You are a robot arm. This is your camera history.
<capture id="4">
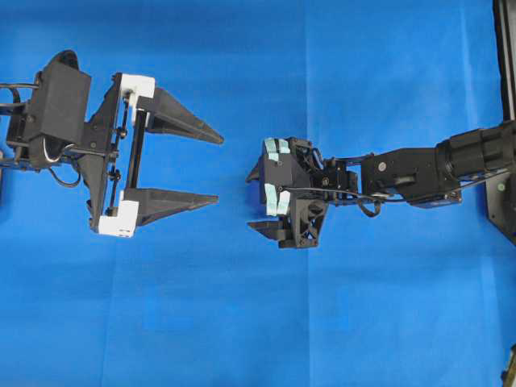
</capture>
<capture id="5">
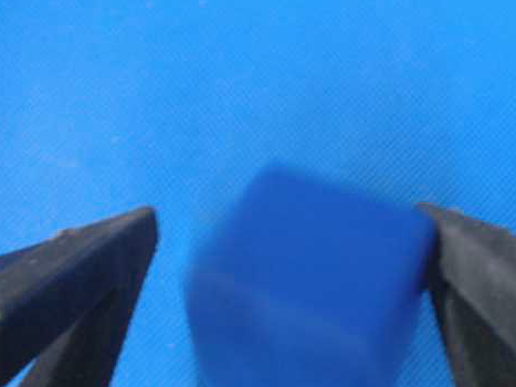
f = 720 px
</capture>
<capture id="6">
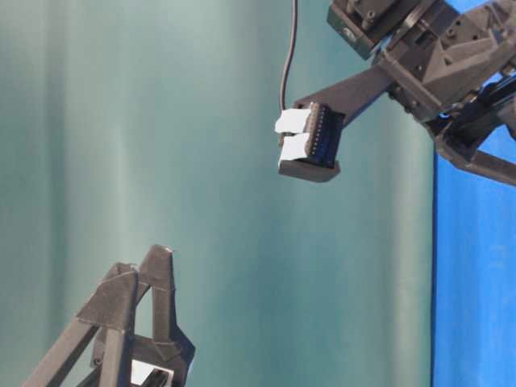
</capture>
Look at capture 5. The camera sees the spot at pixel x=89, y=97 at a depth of 198 mm.
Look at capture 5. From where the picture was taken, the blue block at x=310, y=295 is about 126 mm away.
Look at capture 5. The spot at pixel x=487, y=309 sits 111 mm from the camera.
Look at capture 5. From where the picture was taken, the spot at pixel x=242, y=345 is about 138 mm away.
